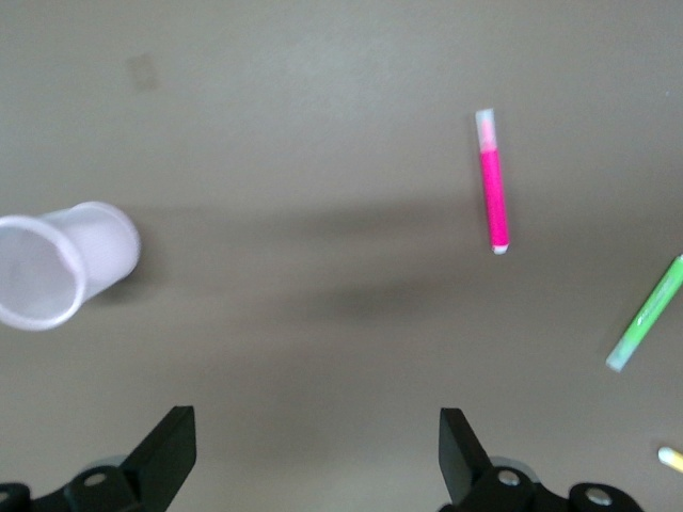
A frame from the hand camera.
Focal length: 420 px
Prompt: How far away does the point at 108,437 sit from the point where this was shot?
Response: about 18.8 inches

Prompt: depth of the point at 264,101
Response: about 14.4 inches

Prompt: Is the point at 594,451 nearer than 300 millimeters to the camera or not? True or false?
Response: false

